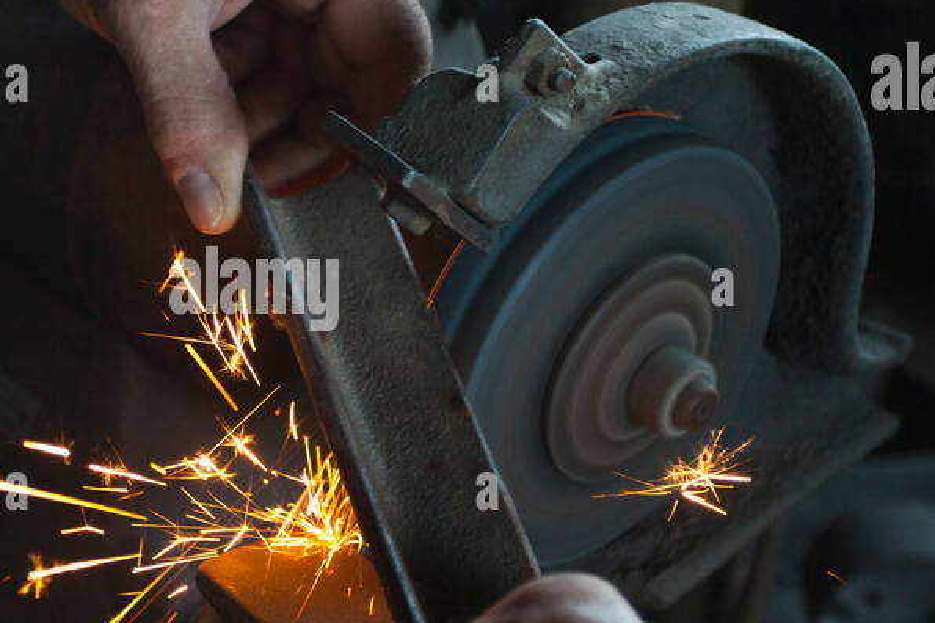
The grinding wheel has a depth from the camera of 67.8 centimetres.
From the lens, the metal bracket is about 59.2 centimetres away.
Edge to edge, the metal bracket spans 4.2 centimetres.
